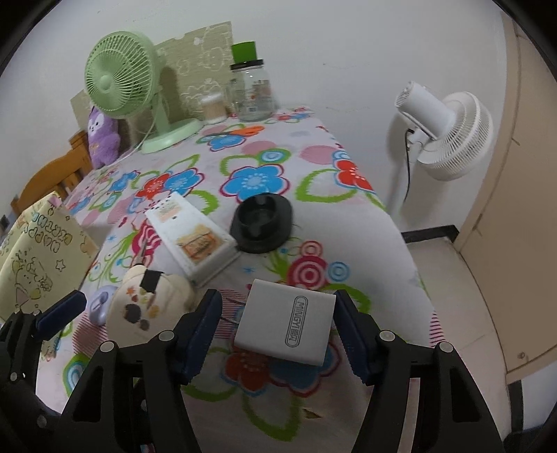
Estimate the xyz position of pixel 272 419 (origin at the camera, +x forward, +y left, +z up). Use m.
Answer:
(0.087, 0.002, -0.099)

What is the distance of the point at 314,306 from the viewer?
103 mm

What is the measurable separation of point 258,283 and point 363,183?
0.567 ft

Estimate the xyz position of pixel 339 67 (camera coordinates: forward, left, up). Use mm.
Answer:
(436, -175, 475)

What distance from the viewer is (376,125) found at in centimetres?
56.8

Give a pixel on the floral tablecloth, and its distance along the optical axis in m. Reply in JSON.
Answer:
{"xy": [244, 174], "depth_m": 0.258}

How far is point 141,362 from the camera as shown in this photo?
0.195 feet

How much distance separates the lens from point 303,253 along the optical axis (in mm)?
164

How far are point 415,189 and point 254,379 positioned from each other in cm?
95.9

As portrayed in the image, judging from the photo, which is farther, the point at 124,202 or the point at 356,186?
the point at 124,202

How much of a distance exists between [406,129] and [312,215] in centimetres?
65.7

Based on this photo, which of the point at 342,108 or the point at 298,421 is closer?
the point at 298,421

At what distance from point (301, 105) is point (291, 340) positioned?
57.7cm

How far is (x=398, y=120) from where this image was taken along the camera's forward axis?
545mm

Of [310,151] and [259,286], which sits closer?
[259,286]

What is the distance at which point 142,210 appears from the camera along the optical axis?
0.240m

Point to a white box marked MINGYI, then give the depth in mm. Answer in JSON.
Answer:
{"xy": [289, 324], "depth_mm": 99}

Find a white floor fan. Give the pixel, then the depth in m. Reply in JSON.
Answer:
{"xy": [446, 136], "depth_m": 0.372}

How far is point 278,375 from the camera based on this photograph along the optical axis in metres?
0.105

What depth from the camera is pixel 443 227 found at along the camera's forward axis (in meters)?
0.957
